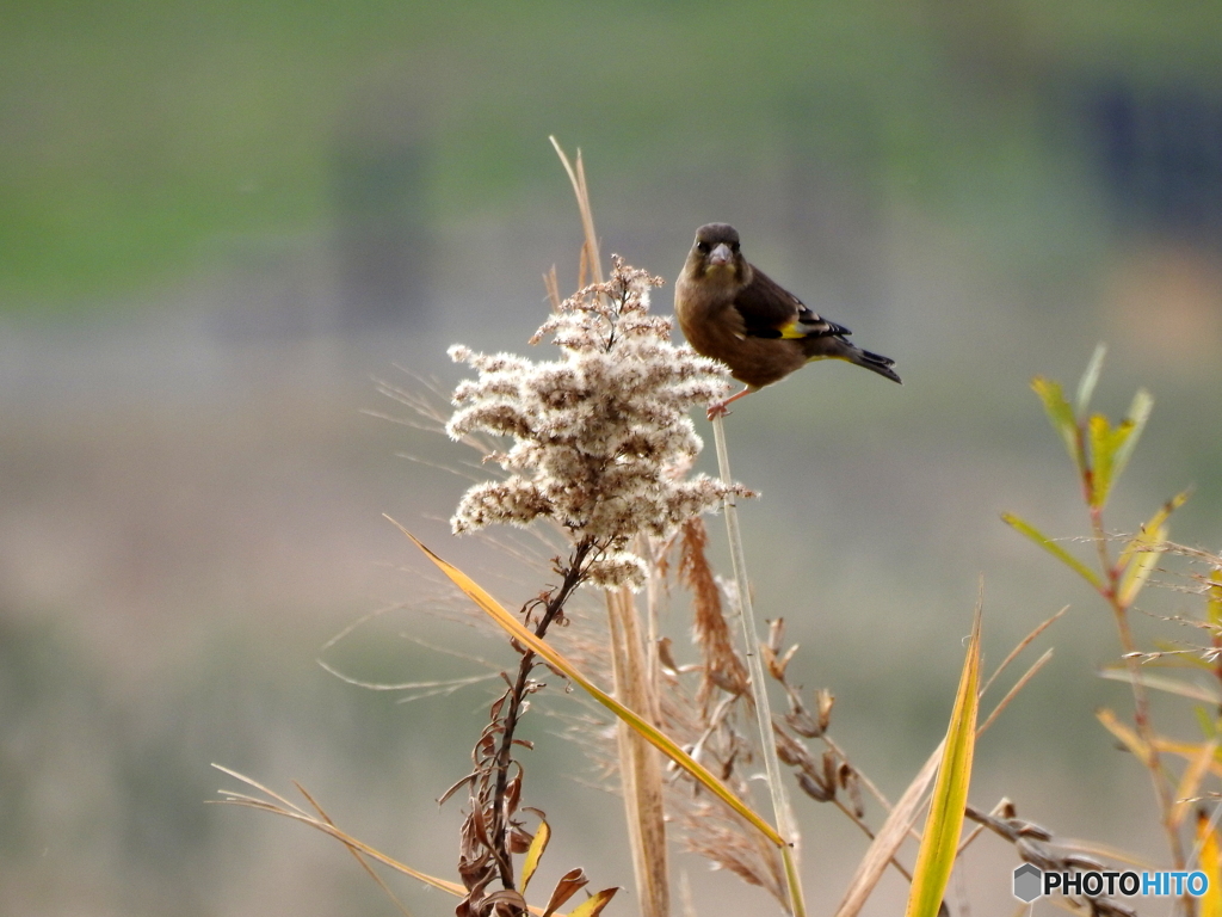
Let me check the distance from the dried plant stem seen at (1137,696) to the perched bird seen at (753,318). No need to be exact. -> 10 inches.
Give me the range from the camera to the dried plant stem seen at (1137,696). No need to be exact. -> 23 inches.
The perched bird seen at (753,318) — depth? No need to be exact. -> 25 inches.
